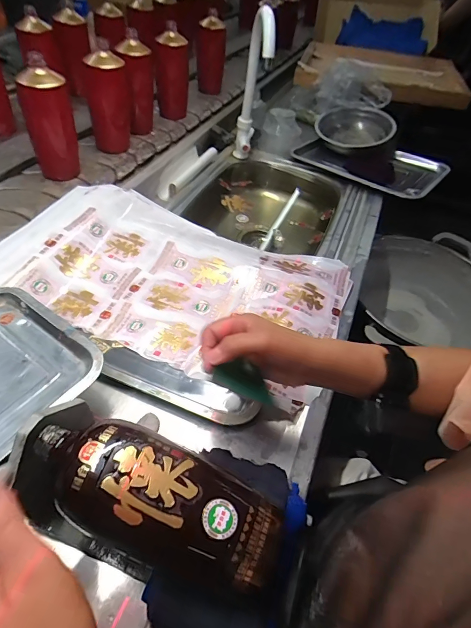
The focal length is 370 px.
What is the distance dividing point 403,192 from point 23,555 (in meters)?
0.939

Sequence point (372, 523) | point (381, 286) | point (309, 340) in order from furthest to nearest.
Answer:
point (381, 286) → point (309, 340) → point (372, 523)

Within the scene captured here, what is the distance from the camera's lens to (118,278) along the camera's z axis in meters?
0.611

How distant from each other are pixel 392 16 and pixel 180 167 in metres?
1.560

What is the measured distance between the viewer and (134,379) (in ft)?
1.531

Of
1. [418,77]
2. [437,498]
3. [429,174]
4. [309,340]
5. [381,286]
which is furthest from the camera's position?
[418,77]

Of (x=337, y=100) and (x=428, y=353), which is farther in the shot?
(x=337, y=100)

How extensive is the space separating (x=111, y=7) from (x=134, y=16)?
0.105 meters

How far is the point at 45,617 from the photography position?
183 mm

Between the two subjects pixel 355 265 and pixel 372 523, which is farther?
pixel 355 265

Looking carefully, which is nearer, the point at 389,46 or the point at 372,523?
the point at 372,523

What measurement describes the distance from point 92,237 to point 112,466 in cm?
47.2

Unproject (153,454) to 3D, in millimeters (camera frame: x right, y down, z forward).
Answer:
(-63, 109, 285)

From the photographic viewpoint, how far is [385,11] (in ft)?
5.417

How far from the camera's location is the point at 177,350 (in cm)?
51.8

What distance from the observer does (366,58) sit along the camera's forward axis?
4.400 feet

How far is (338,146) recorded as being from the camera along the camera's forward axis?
0.991 metres

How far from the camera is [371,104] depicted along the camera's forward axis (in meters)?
1.069

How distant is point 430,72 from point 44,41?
54.29 inches

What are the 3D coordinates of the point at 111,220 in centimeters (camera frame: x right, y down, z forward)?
(-22.6, -17.0, 67.4)

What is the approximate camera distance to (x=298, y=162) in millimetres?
941

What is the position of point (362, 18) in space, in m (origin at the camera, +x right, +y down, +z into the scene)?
(0.520, -1.212, 1.515)

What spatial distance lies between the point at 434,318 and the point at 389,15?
1616 mm
